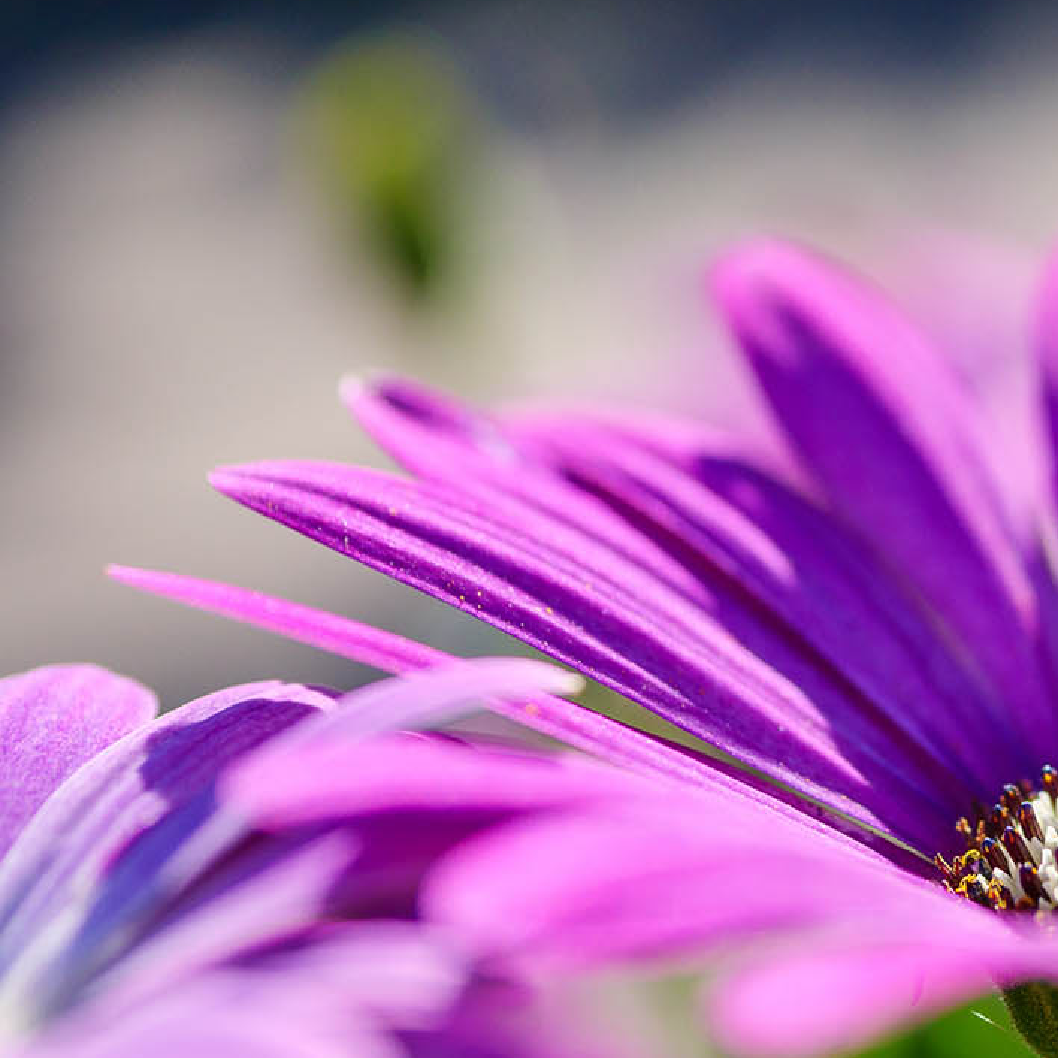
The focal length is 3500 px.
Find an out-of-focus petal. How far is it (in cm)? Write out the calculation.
Location: (607, 628)
Opposite edges: (218, 471), (946, 816)
Span in the image = sqrt((946 - 218)^2 + (816 - 471)^2) = 806 px
Real span ≈ 2.5 cm
Distance = focal length * real span / span in the image = 3500 * 2.5 / 806 = 10.9 cm
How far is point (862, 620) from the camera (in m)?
0.12
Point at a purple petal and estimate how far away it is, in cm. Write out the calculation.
Location: (423, 661)
Opposite edges: (115, 567), (857, 831)
Span in the image = sqrt((857 - 115)^2 + (831 - 567)^2) = 788 px
Real span ≈ 2.2 cm
Distance = focal length * real span / span in the image = 3500 * 2.2 / 788 = 9.8 cm
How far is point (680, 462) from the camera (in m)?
0.12
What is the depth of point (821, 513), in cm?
12.4
